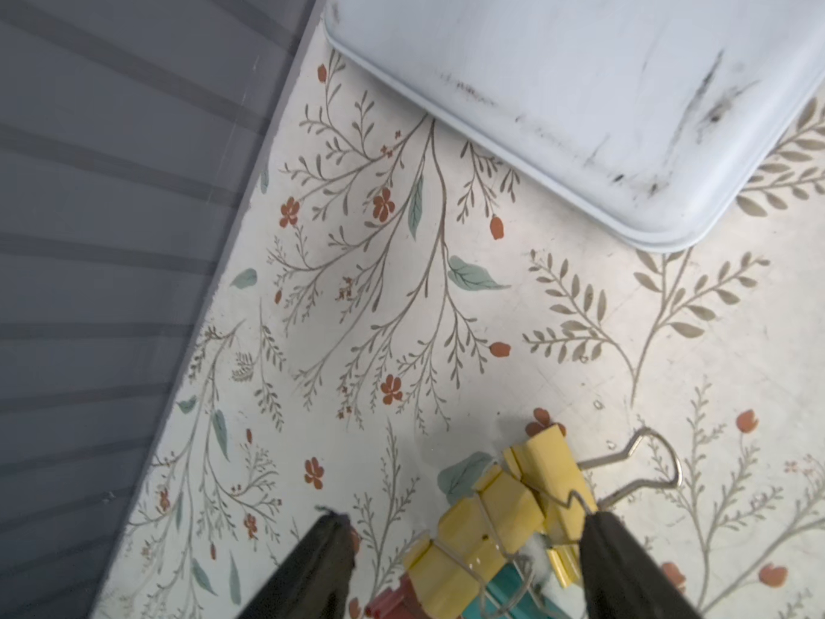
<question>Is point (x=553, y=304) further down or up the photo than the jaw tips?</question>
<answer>up</answer>
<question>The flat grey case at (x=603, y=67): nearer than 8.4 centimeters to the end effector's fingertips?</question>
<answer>no</answer>
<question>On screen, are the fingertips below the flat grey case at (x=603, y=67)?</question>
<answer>yes</answer>
